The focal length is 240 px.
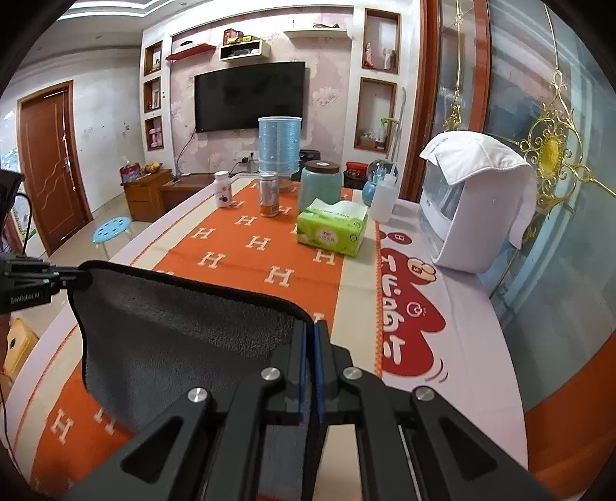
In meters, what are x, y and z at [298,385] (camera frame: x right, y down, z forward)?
(-0.003, 0.042, 0.074)

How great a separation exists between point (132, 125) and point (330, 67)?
2.848m

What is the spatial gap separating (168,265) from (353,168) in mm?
1494

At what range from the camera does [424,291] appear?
40.8 cm

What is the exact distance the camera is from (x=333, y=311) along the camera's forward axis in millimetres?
364

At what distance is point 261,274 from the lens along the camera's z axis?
1.378 ft

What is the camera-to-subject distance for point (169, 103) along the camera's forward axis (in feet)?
5.513

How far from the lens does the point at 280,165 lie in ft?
2.208

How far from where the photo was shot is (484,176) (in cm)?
30.7

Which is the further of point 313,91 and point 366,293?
point 313,91

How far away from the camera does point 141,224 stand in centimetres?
207.2

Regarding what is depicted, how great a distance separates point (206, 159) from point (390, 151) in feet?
5.891

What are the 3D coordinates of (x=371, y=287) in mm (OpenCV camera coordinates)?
(112, 40, 411)

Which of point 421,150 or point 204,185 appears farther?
point 204,185

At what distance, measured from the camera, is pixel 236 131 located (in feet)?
6.257

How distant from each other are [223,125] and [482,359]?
239.7 cm

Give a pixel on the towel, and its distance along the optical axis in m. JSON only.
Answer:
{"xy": [181, 335], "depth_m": 0.166}

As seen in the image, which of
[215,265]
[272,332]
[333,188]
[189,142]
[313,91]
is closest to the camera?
[272,332]
